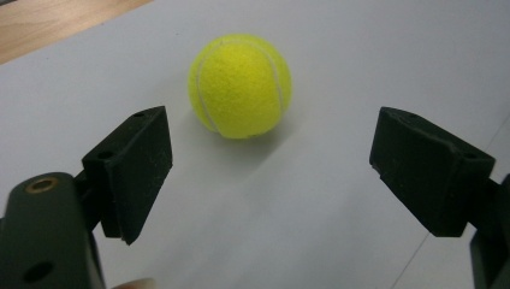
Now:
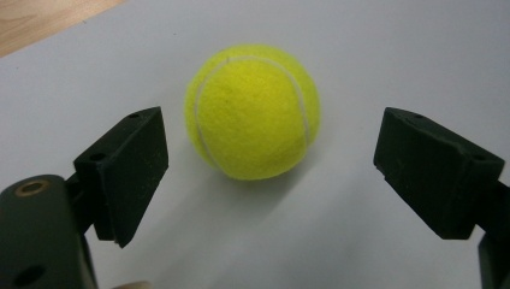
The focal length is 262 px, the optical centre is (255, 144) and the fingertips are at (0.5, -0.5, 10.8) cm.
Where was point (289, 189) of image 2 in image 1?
[271, 151]
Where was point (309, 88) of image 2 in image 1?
[281, 64]
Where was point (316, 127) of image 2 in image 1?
[289, 94]
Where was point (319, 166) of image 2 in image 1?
[296, 136]
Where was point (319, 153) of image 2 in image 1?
[295, 124]
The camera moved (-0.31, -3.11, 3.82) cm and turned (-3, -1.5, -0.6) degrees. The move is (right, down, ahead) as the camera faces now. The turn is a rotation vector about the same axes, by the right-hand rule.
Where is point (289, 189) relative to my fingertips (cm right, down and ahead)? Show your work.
In image 1: (271, 151)
Lens distortion: small
Corrected for the turn = (271, 151) rotated by (3, 1.5, 0.6) degrees = (278, 137)
Disparity in y = 137 − 189 = -52 px
Pixels from centre = 137 − 144 = -7 px
Depth = (focal length × move down − pixels from centre × move ahead) ÷ disparity = (262 × (-3.11) − (-7) × 3.82) ÷ (-52) = (-814.82 − (-26.74)) ÷ (-52) = -788.08 ÷ (-52) = 15.2 cm
Right of the camera = (x − centre x) × depth ÷ focal length = (289 − 255) × 15.2 ÷ 262 = 2.0 cm
Down from the camera = (y − centre y) × depth ÷ focal length = (189 − 144) × 15.2 ÷ 262 = 2.6 cm
Offset = (right, down, depth) − fingertips = (2.0, 2.6, 15.2) − (0.5, -0.5, 10.8) = (1.5, 3.1, 4.4) cm
Between the fingers? no
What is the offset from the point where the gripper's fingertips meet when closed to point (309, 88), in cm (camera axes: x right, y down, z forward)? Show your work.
In image 1: (281, 64)
Lens distortion: small
Corrected for the turn = (281, 64) rotated by (3, 1.5, 0.6) degrees = (289, 49)
Disparity in y = 49 − 88 = -39 px
Pixels from centre = 49 − 144 = -95 px
Depth = (focal length × move down − pixels from centre × move ahead) ÷ disparity = (262 × (-3.11) − (-95) × 3.82) ÷ (-39) = (-814.82 − (-362.9)) ÷ (-39) = -451.92 ÷ (-39) = 11.6 cm
Right of the camera = (x − centre x) × depth ÷ focal length = (309 − 255) × 11.6 ÷ 262 = 2.4 cm
Down from the camera = (y − centre y) × depth ÷ focal length = (88 − 144) × 11.6 ÷ 262 = -2.5 cm
Offset = (right, down, depth) − fingertips = (2.4, -2.5, 11.6) − (0.5, -0.5, 10.8) = (1.9, -2.0, 0.8) cm
Between the fingers? maybe
